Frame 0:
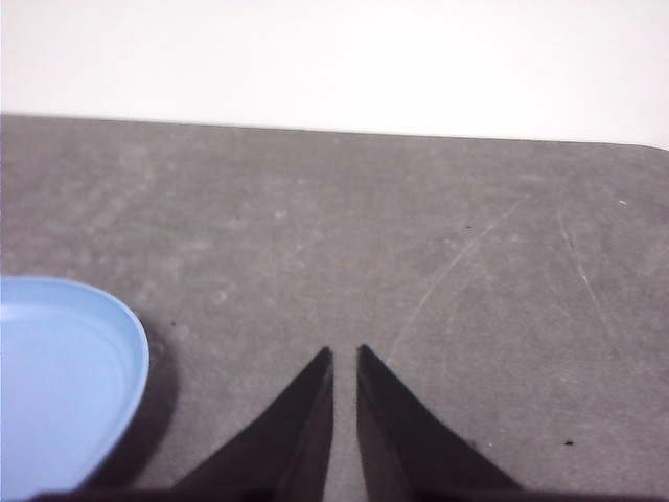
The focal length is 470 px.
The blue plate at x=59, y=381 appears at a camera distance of 274 millimeters.
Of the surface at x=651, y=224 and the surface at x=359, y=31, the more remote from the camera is the surface at x=359, y=31.
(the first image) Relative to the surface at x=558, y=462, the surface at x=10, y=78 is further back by 415 millimeters.
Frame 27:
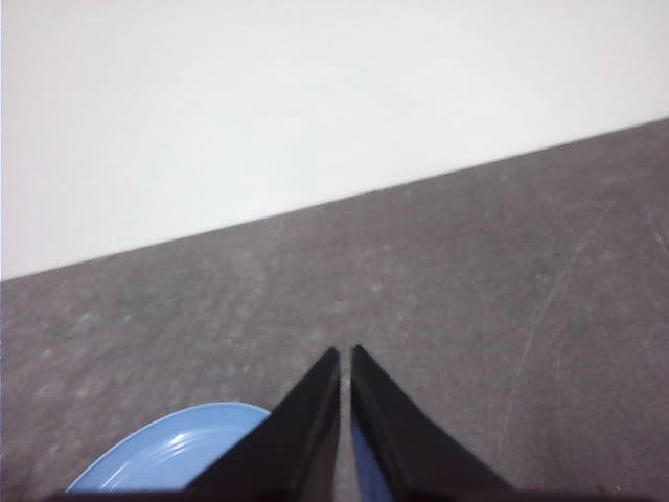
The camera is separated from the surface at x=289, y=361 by 457 millimeters.
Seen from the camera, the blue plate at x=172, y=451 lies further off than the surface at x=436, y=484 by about 321 millimeters.
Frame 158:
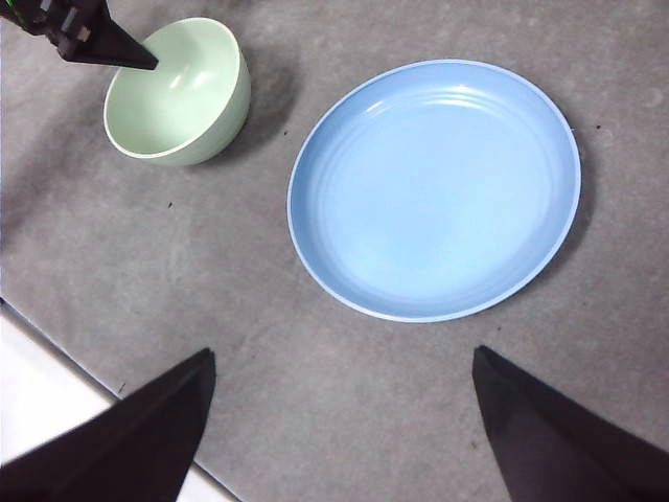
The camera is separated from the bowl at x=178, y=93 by 454 millimeters.
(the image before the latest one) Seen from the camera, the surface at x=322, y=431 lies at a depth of 88 millimeters.
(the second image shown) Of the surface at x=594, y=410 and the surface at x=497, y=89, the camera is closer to the surface at x=594, y=410.
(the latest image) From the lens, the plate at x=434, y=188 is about 346 millimeters away.
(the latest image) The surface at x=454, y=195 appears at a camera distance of 339 millimeters.
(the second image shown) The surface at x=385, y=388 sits 97 millimeters from the camera.
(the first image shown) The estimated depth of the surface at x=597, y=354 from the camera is 324 millimeters.
